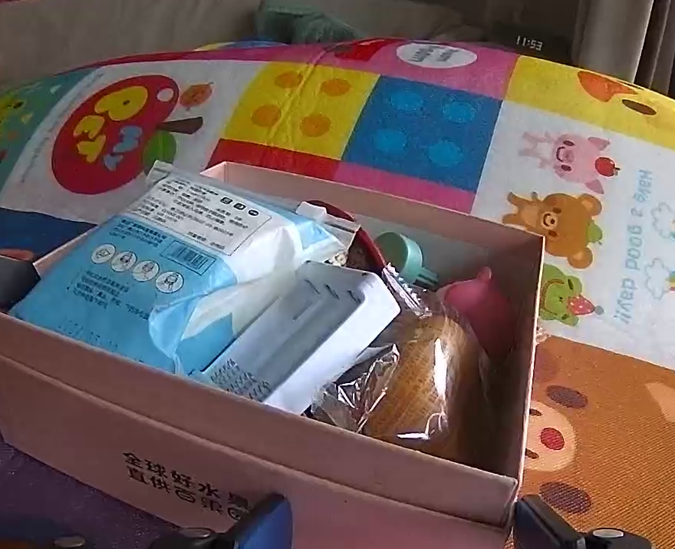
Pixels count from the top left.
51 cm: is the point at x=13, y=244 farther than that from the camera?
No
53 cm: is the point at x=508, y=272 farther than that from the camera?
No
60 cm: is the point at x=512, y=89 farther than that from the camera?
No
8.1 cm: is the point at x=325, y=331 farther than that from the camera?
Yes
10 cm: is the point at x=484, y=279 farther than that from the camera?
Yes
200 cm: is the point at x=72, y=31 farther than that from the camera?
No
